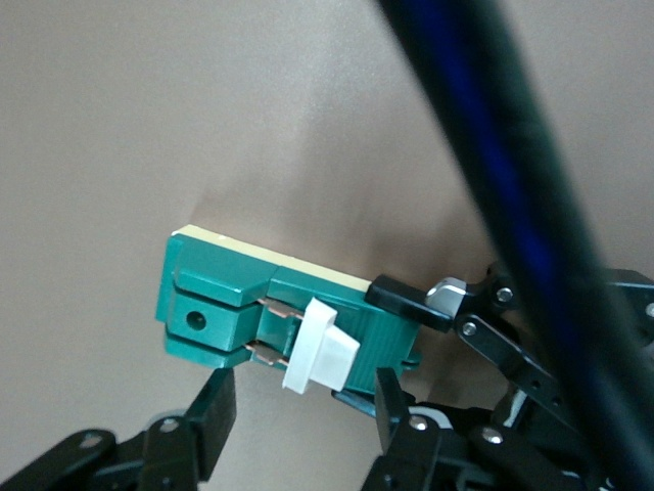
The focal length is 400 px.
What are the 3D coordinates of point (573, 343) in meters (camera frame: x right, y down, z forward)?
(0.100, 0.039, 0.161)

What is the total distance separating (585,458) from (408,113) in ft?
0.523

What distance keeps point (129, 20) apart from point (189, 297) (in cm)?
12.7

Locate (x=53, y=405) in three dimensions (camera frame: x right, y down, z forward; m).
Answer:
(-0.173, 0.099, 0.245)

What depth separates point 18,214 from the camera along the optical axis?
0.210 metres

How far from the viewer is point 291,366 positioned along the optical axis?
0.532 ft

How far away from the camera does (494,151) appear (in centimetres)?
16.3

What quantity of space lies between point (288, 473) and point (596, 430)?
166 millimetres

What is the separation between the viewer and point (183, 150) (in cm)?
18.9

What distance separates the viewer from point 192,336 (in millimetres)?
161

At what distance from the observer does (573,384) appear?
16.0 cm

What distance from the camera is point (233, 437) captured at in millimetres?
234

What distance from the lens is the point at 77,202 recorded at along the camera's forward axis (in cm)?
20.3

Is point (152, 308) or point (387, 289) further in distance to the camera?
point (152, 308)

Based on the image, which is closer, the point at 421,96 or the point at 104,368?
the point at 421,96

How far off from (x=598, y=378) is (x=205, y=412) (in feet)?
0.493

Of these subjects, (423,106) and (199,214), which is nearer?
(423,106)
